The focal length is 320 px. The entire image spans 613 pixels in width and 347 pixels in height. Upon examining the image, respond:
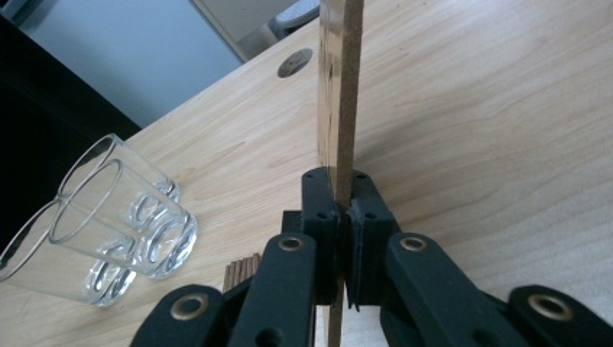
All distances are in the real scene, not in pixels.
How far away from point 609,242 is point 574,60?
111 millimetres

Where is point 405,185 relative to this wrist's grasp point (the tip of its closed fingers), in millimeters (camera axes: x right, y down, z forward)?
(51, 1, 77)

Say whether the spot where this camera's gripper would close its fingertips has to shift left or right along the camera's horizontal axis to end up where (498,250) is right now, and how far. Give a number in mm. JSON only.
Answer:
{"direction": "right", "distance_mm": 79}

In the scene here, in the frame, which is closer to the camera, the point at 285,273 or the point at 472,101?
the point at 285,273

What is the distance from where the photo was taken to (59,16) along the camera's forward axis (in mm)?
1370

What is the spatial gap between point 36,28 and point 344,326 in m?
1.894

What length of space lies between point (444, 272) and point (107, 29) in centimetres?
177.6

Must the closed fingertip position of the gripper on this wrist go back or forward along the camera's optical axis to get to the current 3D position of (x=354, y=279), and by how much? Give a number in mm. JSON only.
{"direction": "back", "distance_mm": 33}

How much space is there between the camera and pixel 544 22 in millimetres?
204

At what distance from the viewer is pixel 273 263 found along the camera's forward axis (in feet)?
0.211

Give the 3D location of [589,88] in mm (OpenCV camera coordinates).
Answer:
(148, -44, 163)

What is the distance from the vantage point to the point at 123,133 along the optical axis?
1.496m

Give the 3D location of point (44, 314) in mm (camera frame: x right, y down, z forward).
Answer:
(-289, 156, 344)

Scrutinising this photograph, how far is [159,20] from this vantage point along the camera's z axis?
4.585ft

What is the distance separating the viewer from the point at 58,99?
4.397ft

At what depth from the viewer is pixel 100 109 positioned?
4.604ft

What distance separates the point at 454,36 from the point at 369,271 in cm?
23.5

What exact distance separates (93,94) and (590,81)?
1.633 meters

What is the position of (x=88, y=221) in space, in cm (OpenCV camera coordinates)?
(-14.4, 3.2, 20.7)

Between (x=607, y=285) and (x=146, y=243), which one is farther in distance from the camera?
(x=146, y=243)

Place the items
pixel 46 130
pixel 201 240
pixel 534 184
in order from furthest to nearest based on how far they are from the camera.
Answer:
pixel 46 130
pixel 201 240
pixel 534 184

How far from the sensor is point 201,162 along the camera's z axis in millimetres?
350

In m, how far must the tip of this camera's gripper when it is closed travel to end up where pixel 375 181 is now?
0.098

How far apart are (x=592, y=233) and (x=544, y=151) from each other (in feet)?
0.152

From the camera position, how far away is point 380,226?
0.076 metres

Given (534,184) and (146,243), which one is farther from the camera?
(146,243)

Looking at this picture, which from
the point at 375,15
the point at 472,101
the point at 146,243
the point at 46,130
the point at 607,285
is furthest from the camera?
the point at 46,130
